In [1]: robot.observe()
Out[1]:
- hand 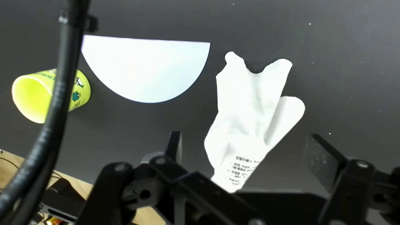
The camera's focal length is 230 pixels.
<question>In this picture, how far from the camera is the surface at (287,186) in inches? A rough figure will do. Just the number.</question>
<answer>19</answer>
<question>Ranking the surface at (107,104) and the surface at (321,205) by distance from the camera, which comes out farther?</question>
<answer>surface at (107,104)</answer>
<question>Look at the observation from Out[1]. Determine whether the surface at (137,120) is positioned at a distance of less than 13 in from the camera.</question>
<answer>No</answer>
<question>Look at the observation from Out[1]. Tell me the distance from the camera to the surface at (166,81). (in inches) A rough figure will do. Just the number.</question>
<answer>17</answer>
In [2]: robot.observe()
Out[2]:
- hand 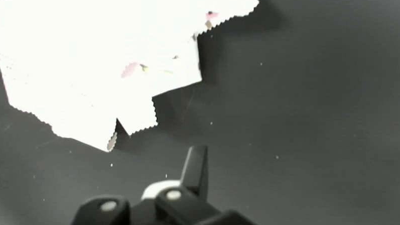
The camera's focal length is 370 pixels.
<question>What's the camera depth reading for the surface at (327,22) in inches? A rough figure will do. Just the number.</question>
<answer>8</answer>
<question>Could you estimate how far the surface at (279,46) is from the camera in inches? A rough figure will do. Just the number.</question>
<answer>9</answer>
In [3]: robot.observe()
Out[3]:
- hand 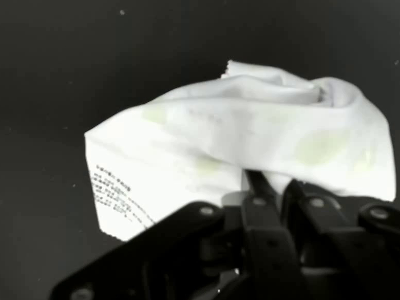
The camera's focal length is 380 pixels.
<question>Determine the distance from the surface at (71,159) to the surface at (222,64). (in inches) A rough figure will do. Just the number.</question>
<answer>5</answer>
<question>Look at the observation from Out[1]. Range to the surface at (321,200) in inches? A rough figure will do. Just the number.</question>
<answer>4</answer>
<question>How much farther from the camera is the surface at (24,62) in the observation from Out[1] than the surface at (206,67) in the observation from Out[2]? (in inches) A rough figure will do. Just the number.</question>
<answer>10</answer>
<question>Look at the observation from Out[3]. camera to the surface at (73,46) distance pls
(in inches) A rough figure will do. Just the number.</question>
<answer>8</answer>
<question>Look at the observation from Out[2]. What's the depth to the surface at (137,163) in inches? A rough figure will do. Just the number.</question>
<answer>11</answer>
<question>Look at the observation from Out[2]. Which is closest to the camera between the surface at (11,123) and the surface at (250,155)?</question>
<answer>surface at (250,155)</answer>
